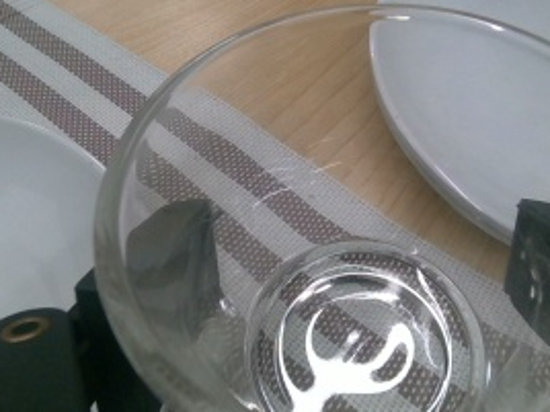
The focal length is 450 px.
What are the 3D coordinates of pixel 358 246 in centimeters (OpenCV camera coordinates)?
(2.5, 1.2, 13.0)

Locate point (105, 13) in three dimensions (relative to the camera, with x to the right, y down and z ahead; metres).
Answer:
(-0.085, -0.098, 0.231)

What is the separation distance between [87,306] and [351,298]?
2.61 inches

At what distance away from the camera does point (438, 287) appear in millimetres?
113

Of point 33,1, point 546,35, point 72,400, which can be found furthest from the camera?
point 33,1

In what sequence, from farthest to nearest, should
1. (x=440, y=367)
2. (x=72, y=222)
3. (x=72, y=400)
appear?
(x=72, y=222), (x=440, y=367), (x=72, y=400)

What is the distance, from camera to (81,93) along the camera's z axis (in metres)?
0.20

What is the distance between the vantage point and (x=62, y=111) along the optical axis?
19.1cm

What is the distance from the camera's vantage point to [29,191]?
6.15 inches

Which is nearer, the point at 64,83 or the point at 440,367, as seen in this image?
the point at 440,367

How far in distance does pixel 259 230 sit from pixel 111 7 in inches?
6.54

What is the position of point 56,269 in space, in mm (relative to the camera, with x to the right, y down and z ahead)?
(-67, 20, 145)

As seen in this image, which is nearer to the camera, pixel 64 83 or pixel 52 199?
pixel 52 199

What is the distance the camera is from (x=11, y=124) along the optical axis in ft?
0.53

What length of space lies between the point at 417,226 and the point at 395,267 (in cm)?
3.4

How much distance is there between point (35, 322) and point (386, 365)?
0.230 ft

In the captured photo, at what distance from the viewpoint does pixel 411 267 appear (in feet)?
0.39

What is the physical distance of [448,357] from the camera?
97 millimetres

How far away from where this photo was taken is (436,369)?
0.314 feet

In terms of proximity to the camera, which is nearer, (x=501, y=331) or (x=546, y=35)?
(x=501, y=331)

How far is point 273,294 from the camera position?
11.8cm

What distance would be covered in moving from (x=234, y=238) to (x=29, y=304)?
65 millimetres

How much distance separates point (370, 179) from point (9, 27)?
0.19 m
